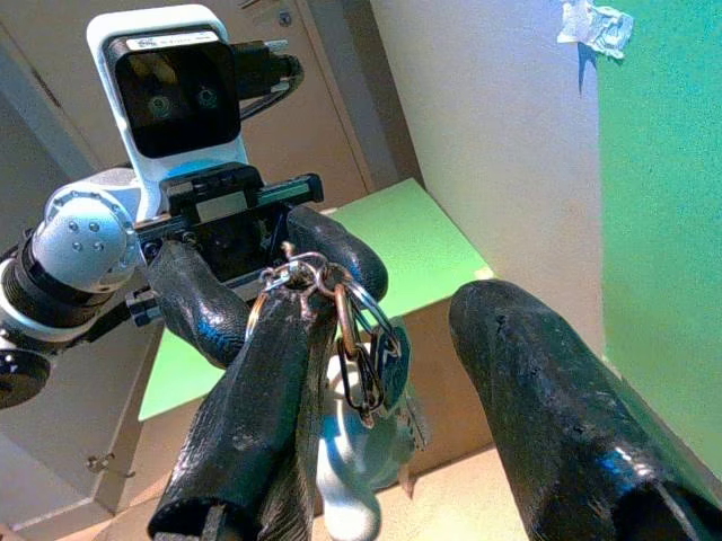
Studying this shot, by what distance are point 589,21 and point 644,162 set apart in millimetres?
91

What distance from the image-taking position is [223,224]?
178 mm

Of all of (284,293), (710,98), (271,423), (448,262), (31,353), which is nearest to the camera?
(271,423)

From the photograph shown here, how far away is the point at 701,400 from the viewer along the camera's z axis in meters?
0.28

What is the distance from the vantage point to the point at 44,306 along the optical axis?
10.61 inches

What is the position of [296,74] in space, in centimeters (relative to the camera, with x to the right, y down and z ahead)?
(-2.9, -8.6, 20.5)

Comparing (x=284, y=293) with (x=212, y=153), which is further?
(x=212, y=153)

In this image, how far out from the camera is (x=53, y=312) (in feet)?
0.90

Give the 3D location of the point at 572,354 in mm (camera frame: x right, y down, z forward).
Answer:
(32, 13, 68)

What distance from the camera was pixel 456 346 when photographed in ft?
0.32

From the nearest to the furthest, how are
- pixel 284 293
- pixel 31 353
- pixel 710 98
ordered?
pixel 284 293 → pixel 710 98 → pixel 31 353

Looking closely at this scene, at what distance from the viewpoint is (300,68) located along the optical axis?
0.21 metres

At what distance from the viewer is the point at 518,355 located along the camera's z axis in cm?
7.2

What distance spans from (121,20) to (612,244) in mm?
322

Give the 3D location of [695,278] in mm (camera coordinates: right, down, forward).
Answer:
(183, 7, 248)

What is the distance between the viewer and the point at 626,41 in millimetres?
242

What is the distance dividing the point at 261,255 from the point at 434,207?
864 millimetres

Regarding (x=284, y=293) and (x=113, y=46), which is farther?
(x=113, y=46)

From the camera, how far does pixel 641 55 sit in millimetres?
236

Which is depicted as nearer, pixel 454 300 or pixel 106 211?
pixel 454 300

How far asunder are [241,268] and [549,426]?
0.487 ft

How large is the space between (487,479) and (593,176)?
0.82 metres

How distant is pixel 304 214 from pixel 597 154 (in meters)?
0.23
